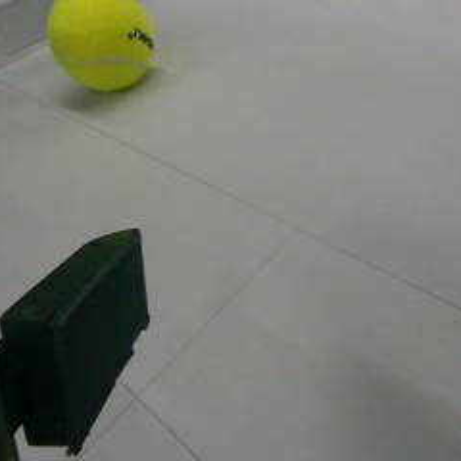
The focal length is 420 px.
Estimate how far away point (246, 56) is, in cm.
30.9
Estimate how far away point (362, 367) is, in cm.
14.3
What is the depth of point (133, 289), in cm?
8.7
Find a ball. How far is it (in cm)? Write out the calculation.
Position in the image: (100, 41)
Edge pixels: (50, 46), (152, 46)
Span in the image = 152 - 50 = 102 px
Real span ≈ 6.3 cm
Distance from the camera = focal length × real span / span in the image = 420 × 6.3 / 102 = 25.9 cm
